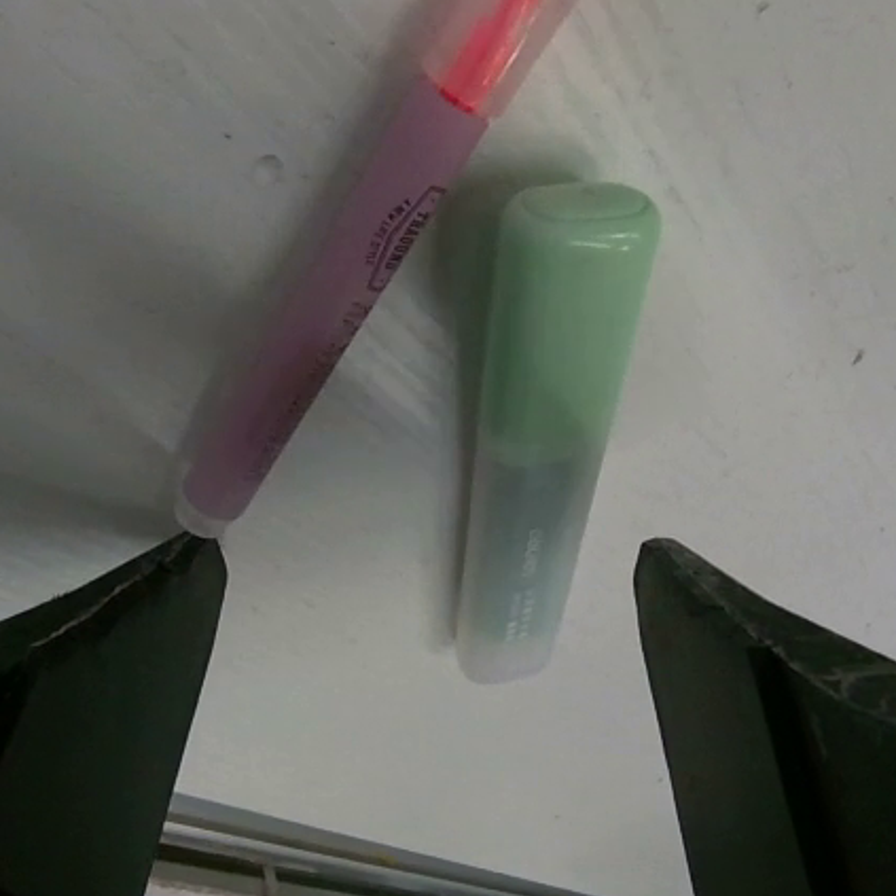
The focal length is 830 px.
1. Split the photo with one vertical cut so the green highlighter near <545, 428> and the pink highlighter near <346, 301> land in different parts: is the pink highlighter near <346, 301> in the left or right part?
left
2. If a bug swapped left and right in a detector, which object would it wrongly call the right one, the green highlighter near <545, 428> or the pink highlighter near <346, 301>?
the pink highlighter
